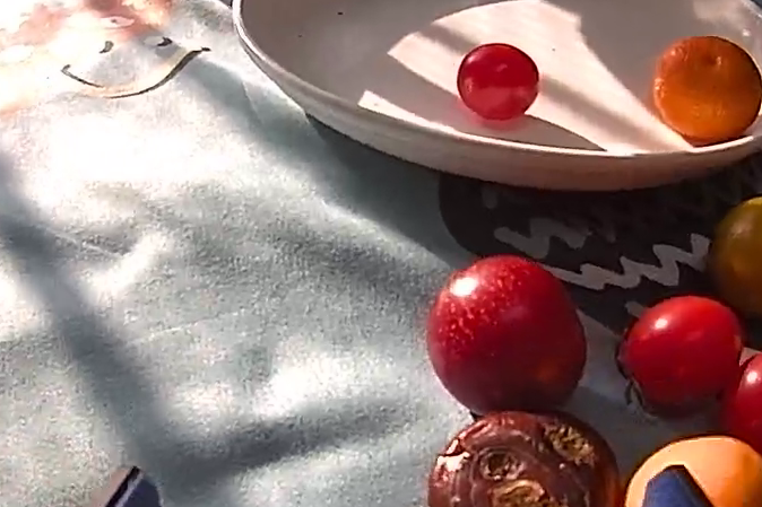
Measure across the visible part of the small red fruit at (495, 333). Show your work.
True size ≈ 3.8 cm
Edges: (426, 335), (583, 332)
Size in the image = √((583 − 426)² + (335 − 332)²) = 157 px
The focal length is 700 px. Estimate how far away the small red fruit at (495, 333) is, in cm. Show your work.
Distance = focal length × true size ÷ size in the image = 700 × 3.8 ÷ 157 = 16.9 cm
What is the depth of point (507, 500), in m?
0.139
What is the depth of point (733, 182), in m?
0.256
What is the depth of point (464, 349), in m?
0.159
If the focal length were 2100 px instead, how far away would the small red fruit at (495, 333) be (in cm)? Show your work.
Distance = focal length × true size ÷ size in the image = 2100 × 3.8 ÷ 157 = 50.8 cm
